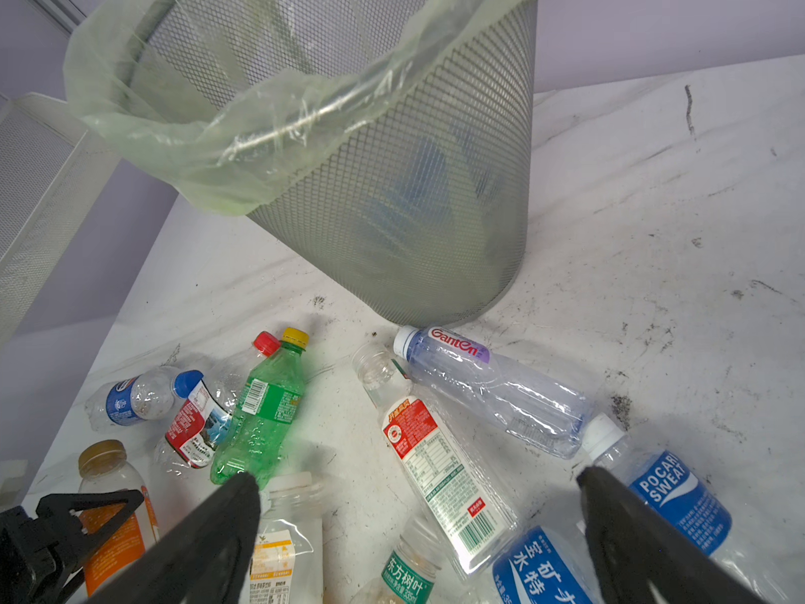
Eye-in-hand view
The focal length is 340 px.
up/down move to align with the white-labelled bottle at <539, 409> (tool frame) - down: 11 cm
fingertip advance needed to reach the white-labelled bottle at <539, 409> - 14 cm
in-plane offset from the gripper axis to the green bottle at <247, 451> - left: 16 cm and down: 20 cm
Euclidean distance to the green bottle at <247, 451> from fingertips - 31 cm
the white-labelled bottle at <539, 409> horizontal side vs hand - right
